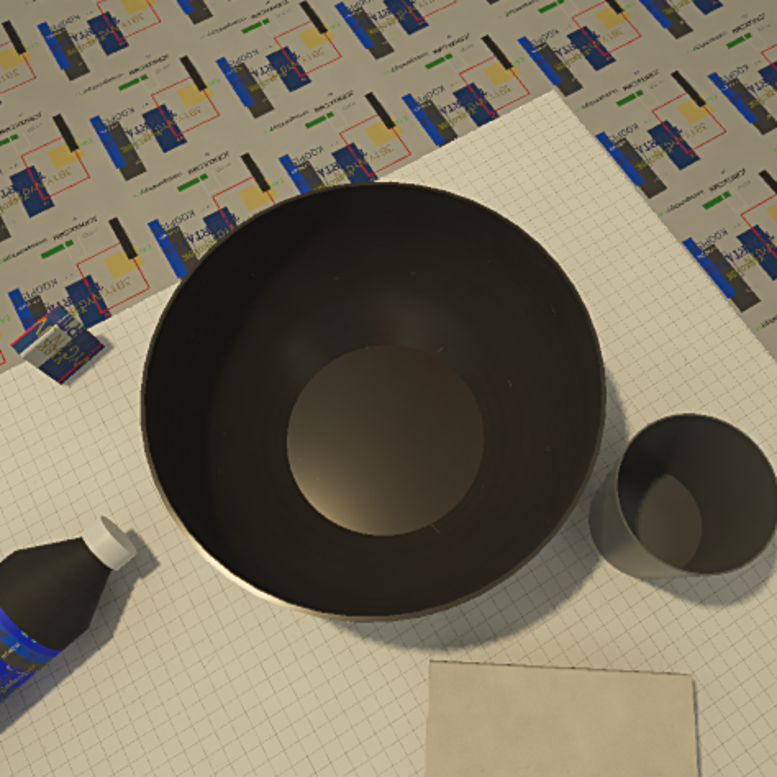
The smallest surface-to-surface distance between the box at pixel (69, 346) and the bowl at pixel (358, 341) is 8.8 centimeters.
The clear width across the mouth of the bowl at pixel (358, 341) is 23.2 centimeters.
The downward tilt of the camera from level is 70 deg.
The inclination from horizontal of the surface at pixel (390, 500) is 0 deg.
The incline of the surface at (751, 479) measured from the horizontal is 86 deg.
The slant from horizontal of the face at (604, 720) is 0 deg.
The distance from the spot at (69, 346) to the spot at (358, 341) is 18.3 centimeters.
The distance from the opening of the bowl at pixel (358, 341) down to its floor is 10.6 centimeters.
